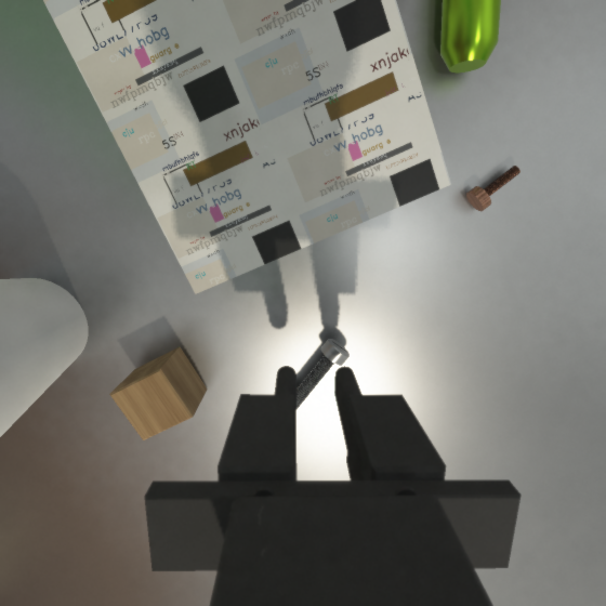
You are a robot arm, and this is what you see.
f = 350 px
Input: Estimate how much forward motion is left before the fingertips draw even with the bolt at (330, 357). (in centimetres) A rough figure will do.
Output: 2
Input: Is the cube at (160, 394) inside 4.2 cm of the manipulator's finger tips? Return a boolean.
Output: false
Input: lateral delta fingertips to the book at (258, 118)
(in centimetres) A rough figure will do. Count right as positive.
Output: -3
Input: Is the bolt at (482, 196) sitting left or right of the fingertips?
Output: right
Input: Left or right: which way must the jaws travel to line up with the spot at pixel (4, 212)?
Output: left
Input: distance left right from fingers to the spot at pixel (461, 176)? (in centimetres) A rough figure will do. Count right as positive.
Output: 8
